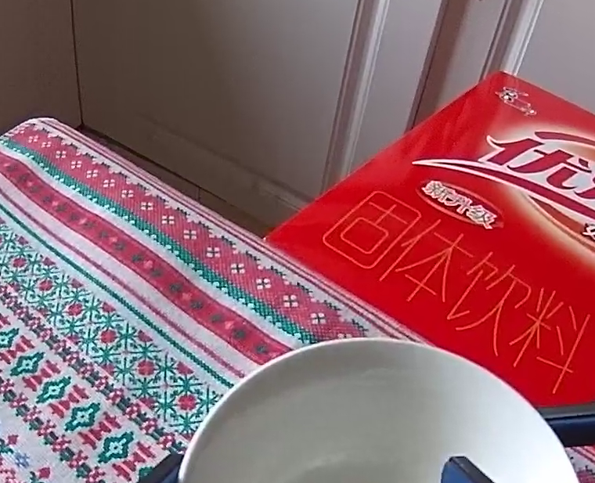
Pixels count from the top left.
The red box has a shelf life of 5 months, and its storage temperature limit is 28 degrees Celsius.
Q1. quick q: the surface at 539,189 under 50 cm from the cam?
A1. yep

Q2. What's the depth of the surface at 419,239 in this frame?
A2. Looks like 30.7 cm.

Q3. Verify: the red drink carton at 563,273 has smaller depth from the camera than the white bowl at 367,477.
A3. nope

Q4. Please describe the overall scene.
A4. A white round vessel is in the foreground, in front of a surface covered by a cloth with red, green and white patterned bands. A red box bearing Chinese characters lies to the right, and pale panelled doors or cabinets stand behind. Dark gripper tips are visible along the lower edge.

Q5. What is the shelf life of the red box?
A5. 5 months

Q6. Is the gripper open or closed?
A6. The gripper appears to be open, as its two dark tips are apart at the bottom of the view.

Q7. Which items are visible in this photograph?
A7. The photograph shows a patterned cloth, a red box with Chinese lettering, a white bowl, parts of a dark gripper and pale panelled surfaces in the background.

